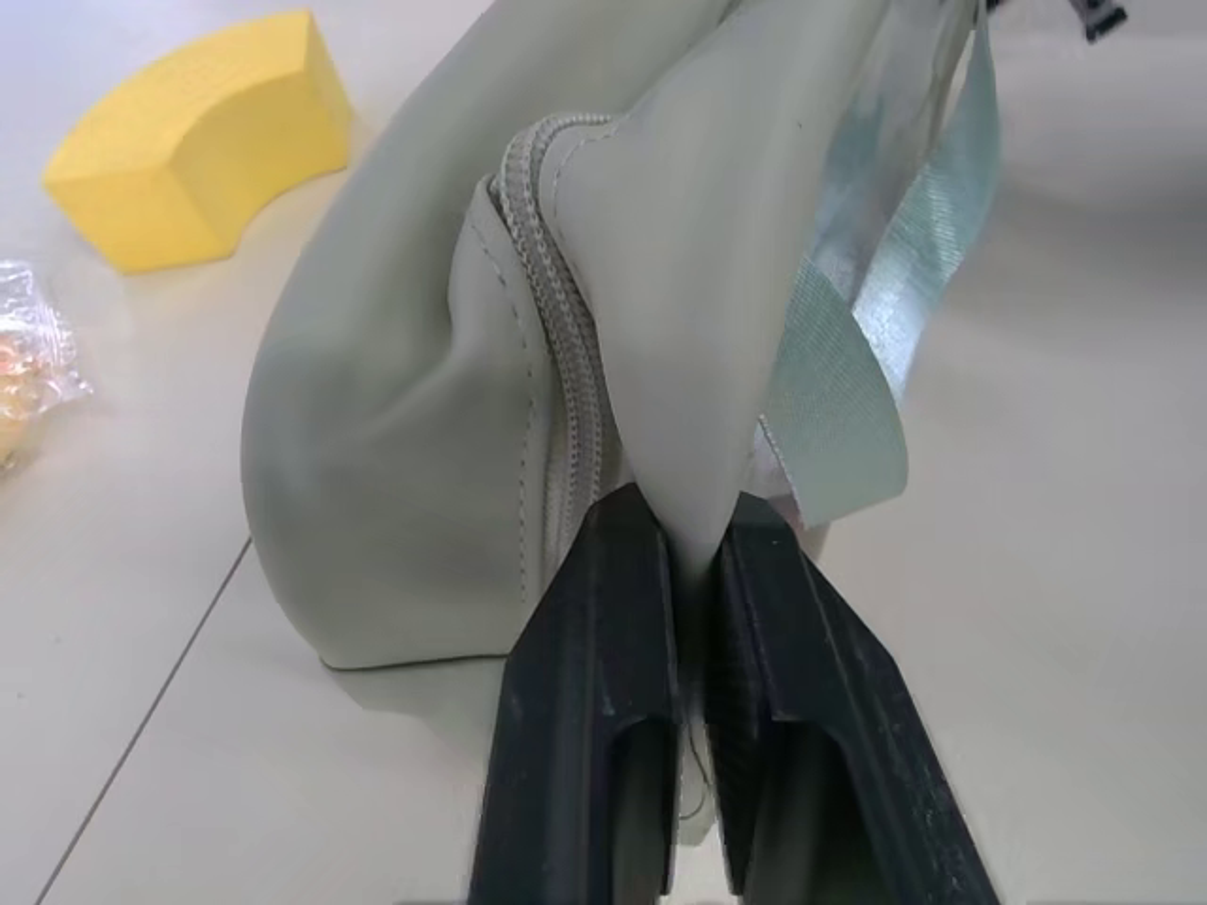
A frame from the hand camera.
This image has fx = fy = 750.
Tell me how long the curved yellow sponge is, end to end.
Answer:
The object referred to as the curved yellow sponge is roughly 13.2 cm long.
